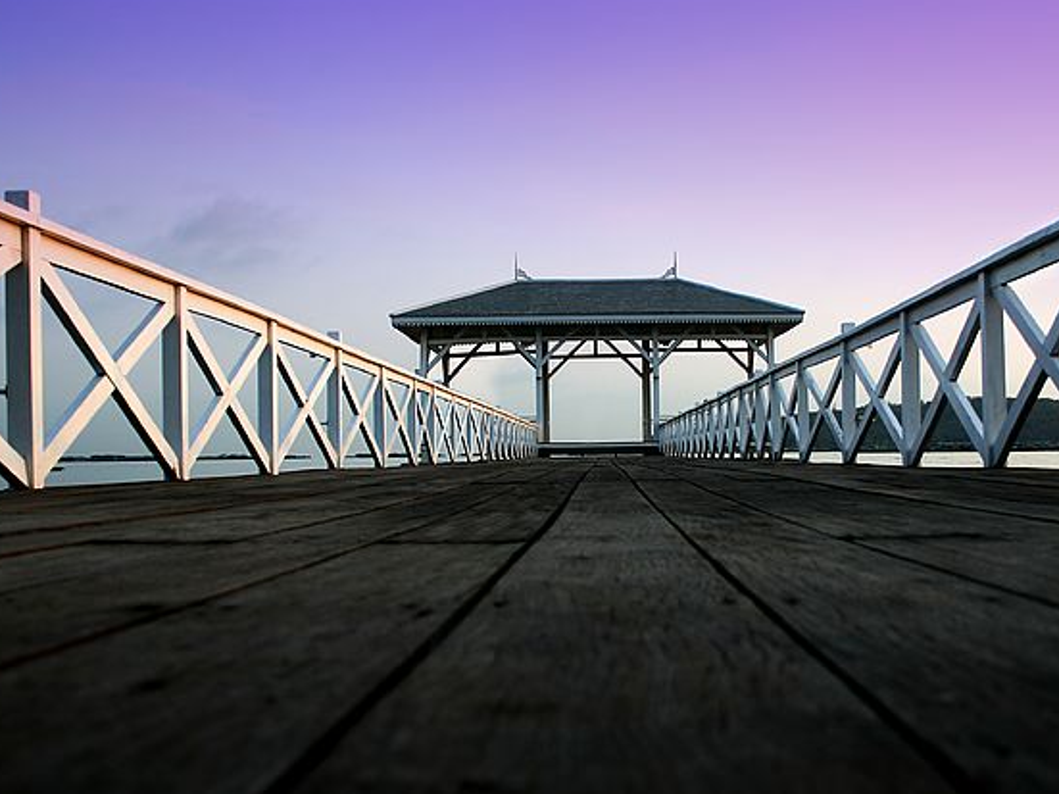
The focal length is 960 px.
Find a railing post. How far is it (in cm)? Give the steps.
Pixel: (24, 345)
Edge pixels: (24, 191), (31, 487)
Apparent span = √((31 - 24)² + (487 - 191)²) = 296 px
Real span ≈ 115.0 cm
Distance = focal length · real span / apparent span = 960 · 115.0 / 296 = 373.0 cm
